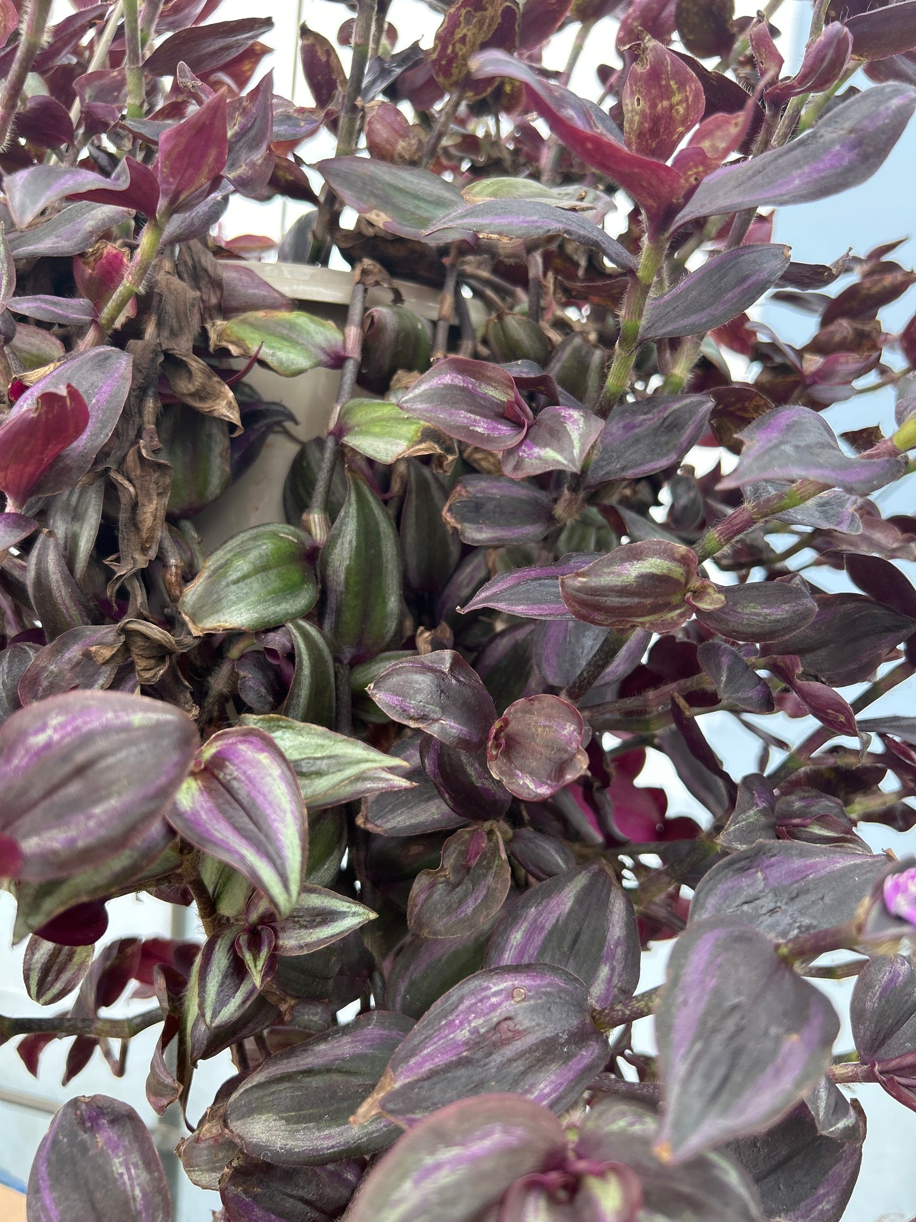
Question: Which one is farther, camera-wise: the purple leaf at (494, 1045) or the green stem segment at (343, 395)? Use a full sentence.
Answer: Between the purple leaf at (494, 1045) and the green stem segment at (343, 395), the greater distance from the camera belongs to the green stem segment.

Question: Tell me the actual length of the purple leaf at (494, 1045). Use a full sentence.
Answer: Measured end to end, the purple leaf at (494, 1045) is approximately 59 millimeters.

